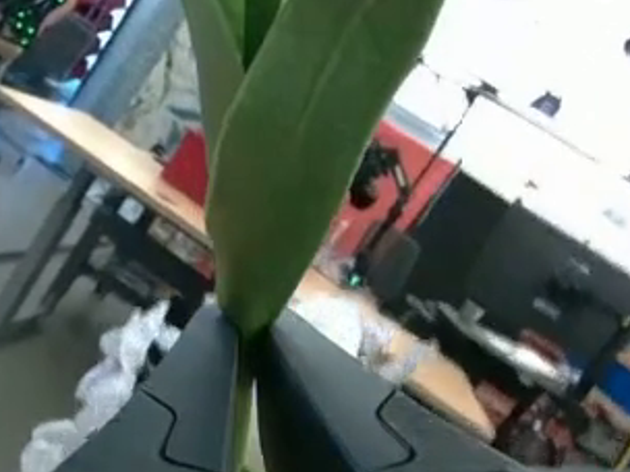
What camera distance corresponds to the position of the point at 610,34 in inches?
164.55

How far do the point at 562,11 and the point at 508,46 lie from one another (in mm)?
343

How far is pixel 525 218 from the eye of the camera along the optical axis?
2915 mm

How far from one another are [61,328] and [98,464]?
292.2cm

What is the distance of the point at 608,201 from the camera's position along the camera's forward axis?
4.260 metres

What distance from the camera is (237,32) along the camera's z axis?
0.098 m

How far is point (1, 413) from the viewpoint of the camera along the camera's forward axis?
1.978m

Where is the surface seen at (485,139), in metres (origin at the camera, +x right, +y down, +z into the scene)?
(0.989, -0.578, 4.256)

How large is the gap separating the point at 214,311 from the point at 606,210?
448.8 cm

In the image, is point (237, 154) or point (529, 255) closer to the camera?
point (237, 154)

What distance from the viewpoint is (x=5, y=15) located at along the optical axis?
3355 millimetres

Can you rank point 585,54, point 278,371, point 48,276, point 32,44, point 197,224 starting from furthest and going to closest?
point 585,54, point 32,44, point 48,276, point 197,224, point 278,371

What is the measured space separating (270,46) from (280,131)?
11 mm

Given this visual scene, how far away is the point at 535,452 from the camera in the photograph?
2.837m

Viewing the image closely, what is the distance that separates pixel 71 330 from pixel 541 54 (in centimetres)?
310.9

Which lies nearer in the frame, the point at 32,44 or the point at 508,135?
the point at 32,44

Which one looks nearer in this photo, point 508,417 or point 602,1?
point 508,417

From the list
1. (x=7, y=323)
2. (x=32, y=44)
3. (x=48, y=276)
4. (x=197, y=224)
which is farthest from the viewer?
(x=32, y=44)

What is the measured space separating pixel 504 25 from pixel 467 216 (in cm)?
177.4

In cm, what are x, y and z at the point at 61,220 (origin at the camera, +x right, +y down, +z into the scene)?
(-89.6, -5.5, 226.9)

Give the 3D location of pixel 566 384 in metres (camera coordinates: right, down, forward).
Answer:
(0.926, 0.557, 2.752)

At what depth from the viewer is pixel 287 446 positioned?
85mm

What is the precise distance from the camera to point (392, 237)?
2928 mm
